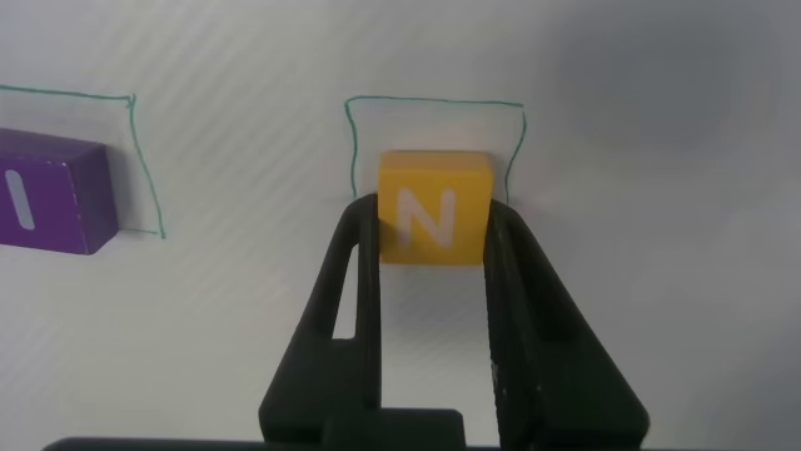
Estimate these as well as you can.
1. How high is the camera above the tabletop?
The camera is at 11.4 centimetres.
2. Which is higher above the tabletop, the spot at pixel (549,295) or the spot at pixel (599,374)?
It's the spot at pixel (599,374).
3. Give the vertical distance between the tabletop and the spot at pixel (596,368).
It's 6.3 centimetres up.
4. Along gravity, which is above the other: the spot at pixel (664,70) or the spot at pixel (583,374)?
It's the spot at pixel (583,374).
